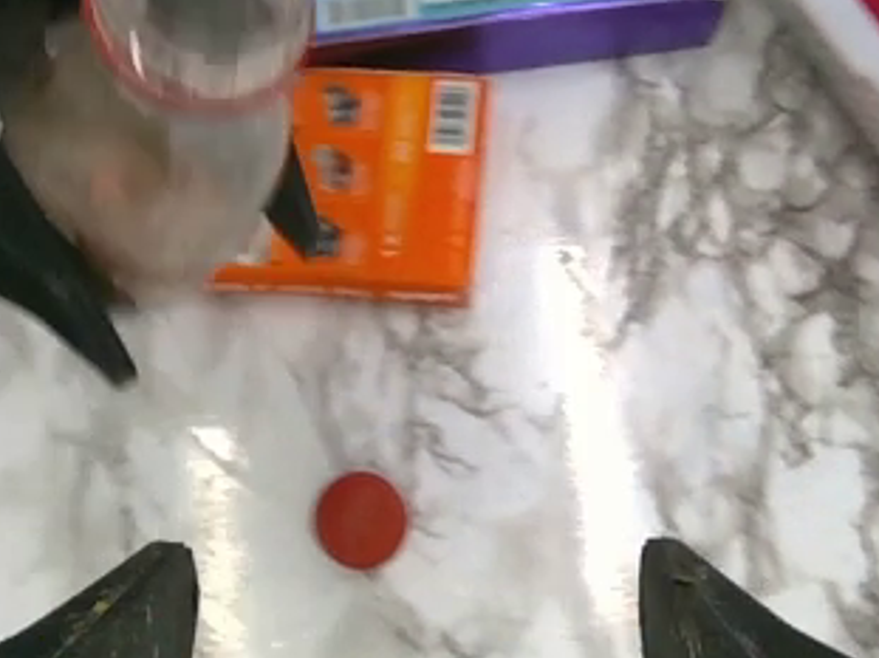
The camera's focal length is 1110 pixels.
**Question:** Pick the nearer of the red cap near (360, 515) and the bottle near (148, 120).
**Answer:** bottle

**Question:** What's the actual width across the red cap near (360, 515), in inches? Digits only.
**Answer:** 1.5

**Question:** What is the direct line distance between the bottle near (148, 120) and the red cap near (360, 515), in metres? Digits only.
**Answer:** 0.274

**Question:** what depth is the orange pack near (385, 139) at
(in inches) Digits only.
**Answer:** 19.1

